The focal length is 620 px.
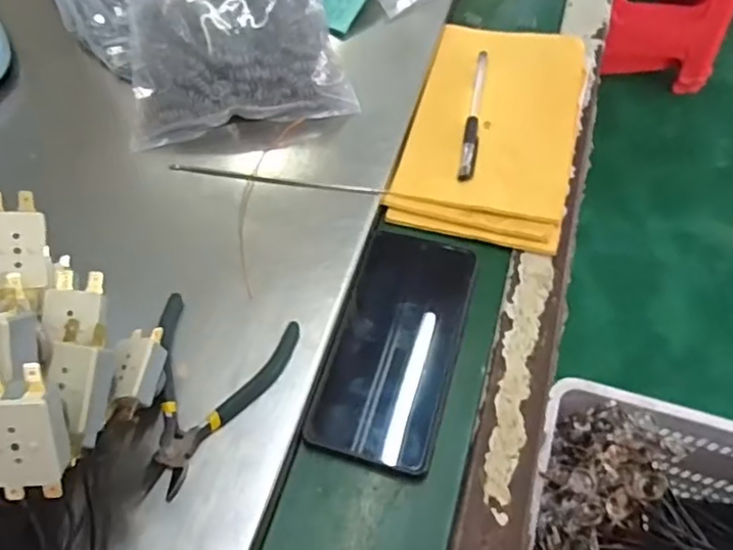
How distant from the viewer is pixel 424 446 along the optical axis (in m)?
0.373

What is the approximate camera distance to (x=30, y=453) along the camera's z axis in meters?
0.227

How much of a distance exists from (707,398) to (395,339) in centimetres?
101.9

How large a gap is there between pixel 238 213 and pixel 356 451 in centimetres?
19.1

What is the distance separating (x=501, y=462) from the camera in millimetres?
375

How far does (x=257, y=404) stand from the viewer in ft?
1.214

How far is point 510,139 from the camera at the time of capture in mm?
505

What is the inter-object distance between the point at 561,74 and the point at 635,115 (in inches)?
47.92

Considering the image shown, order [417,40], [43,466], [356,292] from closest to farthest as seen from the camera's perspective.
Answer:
[43,466] → [356,292] → [417,40]

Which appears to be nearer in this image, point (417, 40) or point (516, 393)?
point (516, 393)

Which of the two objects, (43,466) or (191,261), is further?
(191,261)

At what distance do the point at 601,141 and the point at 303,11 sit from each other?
4.095 ft

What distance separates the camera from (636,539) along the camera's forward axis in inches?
27.13

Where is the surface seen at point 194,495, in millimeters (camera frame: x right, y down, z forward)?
(-97, 124, 345)

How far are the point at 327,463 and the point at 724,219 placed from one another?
1.352 meters

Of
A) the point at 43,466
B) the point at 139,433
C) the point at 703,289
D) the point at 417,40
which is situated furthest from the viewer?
the point at 703,289

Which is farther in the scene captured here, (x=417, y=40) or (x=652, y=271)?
(x=652, y=271)

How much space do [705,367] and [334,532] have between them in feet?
3.627

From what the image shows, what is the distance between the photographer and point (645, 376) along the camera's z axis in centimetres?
125.2

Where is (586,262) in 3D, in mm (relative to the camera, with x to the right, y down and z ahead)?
(470, -27, 1362)

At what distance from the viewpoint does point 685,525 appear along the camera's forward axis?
704mm

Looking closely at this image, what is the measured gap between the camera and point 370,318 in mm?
416

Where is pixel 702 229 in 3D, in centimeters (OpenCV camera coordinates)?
(73.7, -10.0, 141.0)
